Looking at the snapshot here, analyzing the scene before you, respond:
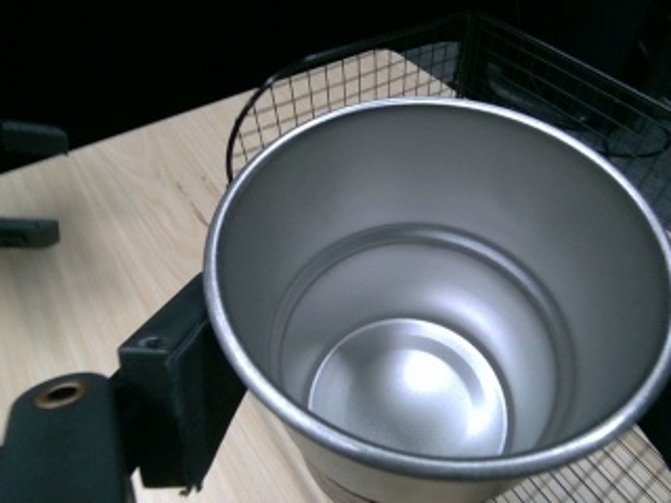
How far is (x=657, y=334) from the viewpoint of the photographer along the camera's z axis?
0.202 ft

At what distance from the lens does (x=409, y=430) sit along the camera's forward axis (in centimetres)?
10.7

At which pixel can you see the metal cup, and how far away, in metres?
[439,315], 0.126 metres

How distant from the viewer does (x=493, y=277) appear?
109 mm

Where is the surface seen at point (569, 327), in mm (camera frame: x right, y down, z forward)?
(47, 16, 88)

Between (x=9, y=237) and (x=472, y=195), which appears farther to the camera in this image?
(x=9, y=237)

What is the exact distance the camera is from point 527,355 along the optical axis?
0.333 ft

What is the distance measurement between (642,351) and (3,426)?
37.4 cm

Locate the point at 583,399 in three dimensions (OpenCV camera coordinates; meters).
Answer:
(0.043, 0.026, 0.076)

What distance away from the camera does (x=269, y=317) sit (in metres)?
0.093

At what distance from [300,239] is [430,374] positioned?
53mm

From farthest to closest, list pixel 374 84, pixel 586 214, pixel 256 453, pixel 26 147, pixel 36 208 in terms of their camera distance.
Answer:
pixel 374 84
pixel 36 208
pixel 26 147
pixel 256 453
pixel 586 214

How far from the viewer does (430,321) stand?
0.420 feet

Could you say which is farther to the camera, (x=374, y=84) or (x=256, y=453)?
(x=374, y=84)

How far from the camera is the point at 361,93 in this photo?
21.94 inches

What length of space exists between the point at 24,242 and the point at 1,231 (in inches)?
0.54

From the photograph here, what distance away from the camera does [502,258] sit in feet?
0.340

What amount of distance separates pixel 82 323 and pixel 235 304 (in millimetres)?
340
